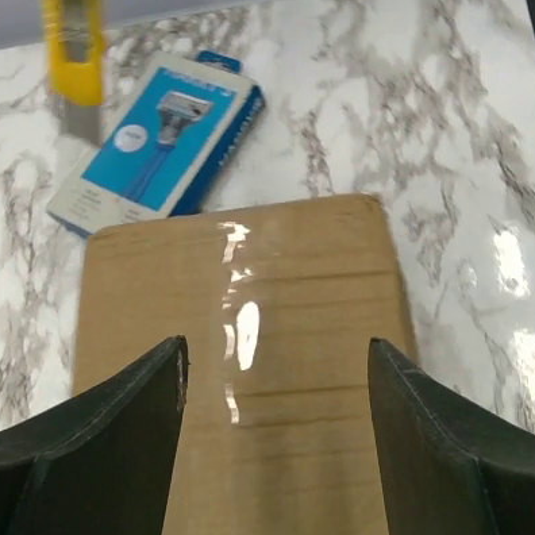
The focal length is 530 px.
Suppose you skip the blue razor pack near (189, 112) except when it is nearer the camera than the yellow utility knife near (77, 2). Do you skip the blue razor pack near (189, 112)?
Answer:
yes
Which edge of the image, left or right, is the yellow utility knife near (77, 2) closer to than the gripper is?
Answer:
left
